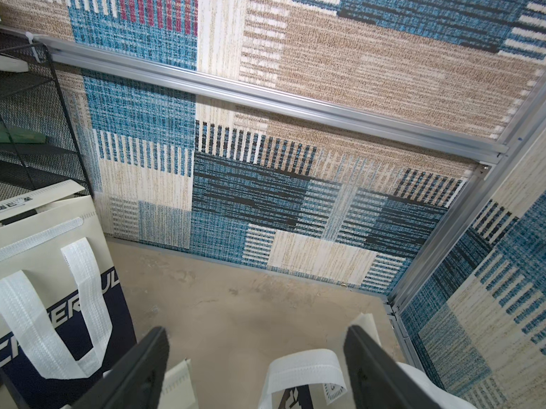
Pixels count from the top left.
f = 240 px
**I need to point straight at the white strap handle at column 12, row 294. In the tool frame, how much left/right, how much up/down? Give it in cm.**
left by 21.5 centimeters and down by 6.8 centimeters

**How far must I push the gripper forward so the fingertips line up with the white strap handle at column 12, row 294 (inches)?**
about 3.5 inches

